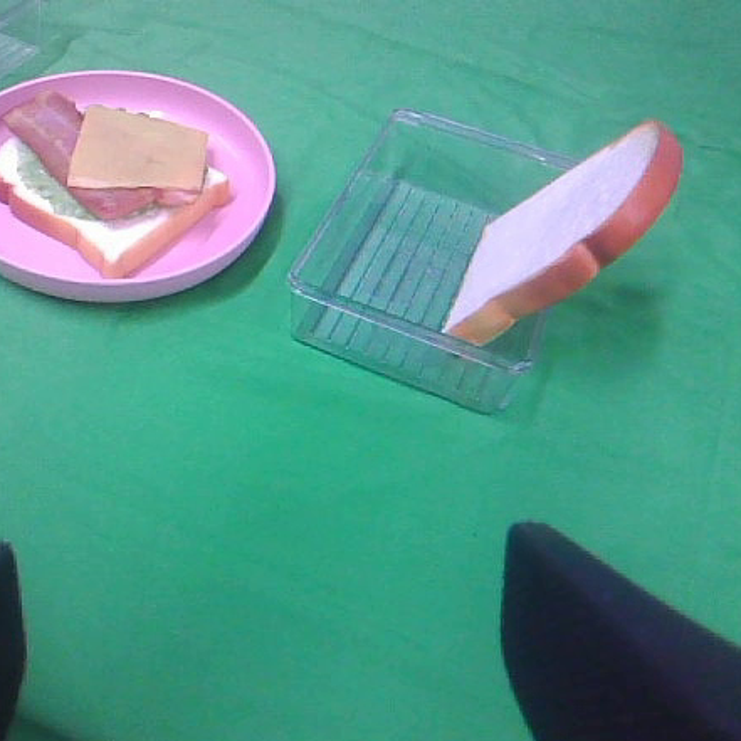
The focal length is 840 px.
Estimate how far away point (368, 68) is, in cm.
67.5
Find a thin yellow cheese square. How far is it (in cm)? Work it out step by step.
Position in the image: (125, 150)
Endpoints: (73, 146), (206, 150)
Span in pixels = sqrt((206 - 73)^2 + (150 - 146)^2) = 133 px
Real span ≈ 8.2 cm
Depth = focal length * real span / span in pixels = 840 * 8.2 / 133 = 51.8 cm
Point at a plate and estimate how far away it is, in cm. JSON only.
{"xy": [32, 259], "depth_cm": 49.0}
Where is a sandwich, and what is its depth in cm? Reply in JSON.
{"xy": [113, 183], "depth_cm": 49.7}
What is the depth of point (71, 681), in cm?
34.5
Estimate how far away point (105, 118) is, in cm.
54.1
